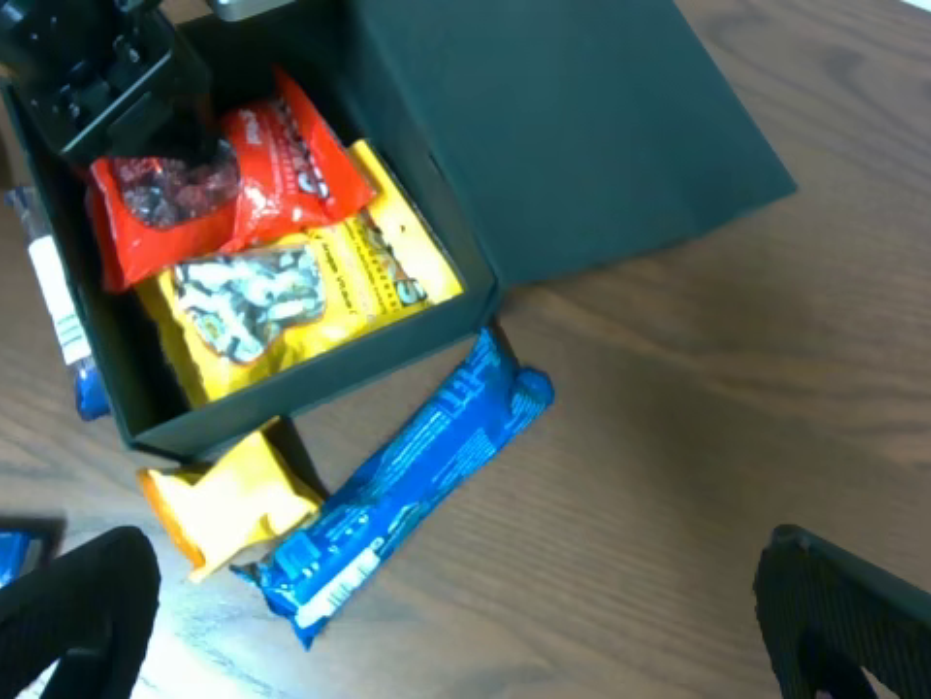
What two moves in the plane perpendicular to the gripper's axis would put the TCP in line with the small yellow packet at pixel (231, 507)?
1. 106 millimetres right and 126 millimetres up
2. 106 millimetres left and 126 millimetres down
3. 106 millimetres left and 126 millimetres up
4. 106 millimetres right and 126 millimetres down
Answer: 2
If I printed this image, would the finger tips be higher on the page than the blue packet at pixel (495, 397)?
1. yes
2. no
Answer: 2
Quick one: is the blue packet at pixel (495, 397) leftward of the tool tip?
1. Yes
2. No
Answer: 2
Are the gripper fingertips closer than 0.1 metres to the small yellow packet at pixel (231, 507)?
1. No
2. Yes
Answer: 1
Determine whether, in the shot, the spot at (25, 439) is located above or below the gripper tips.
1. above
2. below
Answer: 1
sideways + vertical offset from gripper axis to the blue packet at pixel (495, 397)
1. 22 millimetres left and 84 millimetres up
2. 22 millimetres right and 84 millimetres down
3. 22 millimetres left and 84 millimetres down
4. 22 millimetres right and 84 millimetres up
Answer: 2
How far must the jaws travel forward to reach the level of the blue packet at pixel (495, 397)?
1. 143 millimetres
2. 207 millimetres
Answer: 2
